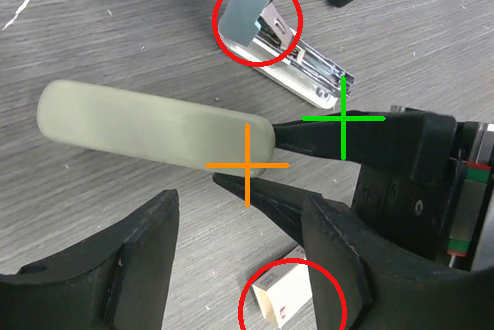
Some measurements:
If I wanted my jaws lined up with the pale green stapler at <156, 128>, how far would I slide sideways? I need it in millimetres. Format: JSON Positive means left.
{"left_mm": 35}
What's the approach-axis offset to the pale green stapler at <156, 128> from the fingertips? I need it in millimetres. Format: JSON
{"answer_mm": 28}
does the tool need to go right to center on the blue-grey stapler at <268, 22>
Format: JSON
{"answer": true}
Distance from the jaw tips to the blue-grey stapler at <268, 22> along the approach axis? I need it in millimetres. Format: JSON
{"answer_mm": 102}
